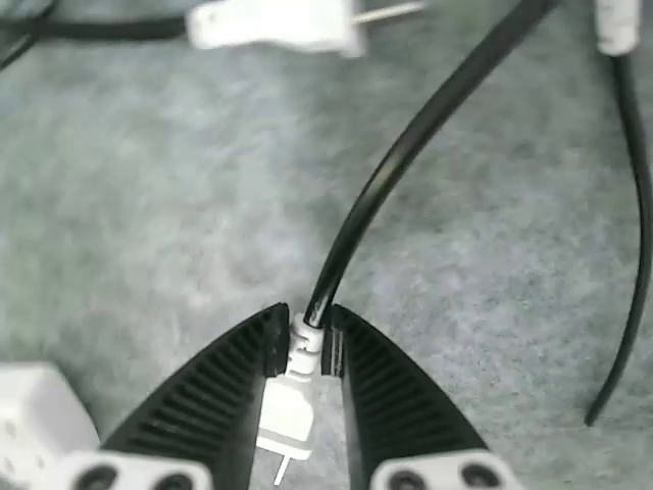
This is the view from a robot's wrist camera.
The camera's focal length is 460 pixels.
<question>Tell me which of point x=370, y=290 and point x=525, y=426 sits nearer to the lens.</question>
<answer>Point x=370, y=290</answer>
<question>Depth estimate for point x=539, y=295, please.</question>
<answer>14.7 centimetres</answer>
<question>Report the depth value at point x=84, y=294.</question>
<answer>15.0 centimetres</answer>
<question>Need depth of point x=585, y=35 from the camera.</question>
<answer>11.3 centimetres</answer>
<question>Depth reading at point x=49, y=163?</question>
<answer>13.1 centimetres</answer>
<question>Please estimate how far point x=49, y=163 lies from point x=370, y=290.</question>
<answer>10.1 centimetres</answer>
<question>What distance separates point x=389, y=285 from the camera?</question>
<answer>14.6 centimetres</answer>
